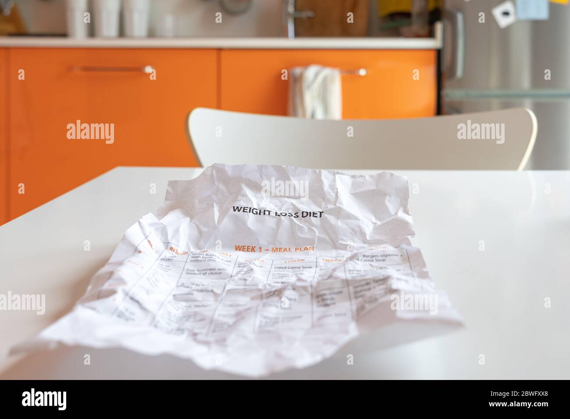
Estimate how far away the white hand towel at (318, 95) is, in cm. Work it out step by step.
Edges: (315, 64), (315, 119)
Actual span ≈ 21.4 cm
Span in the image = 119 - 64 = 55 px
Focal length ≈ 550 px
Depth = focal length · actual span / span in the image = 550 · 21.4 / 55 = 214.0 cm
